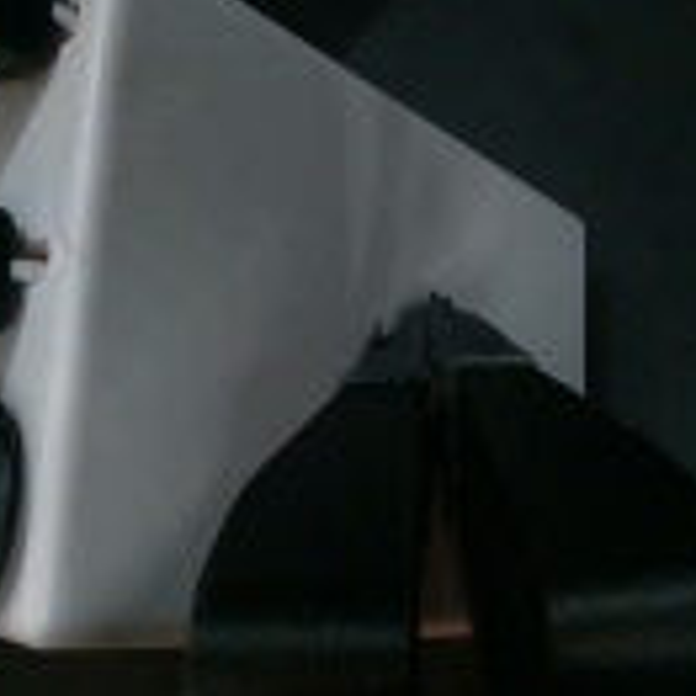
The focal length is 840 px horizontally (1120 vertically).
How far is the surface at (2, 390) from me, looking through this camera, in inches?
3.8 inches
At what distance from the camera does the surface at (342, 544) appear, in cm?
8.1 centimetres
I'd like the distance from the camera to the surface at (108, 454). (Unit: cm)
9.5 centimetres
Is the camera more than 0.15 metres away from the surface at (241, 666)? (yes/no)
No
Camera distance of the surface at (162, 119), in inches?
4.0 inches
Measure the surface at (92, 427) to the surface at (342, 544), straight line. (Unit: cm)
3.1 centimetres
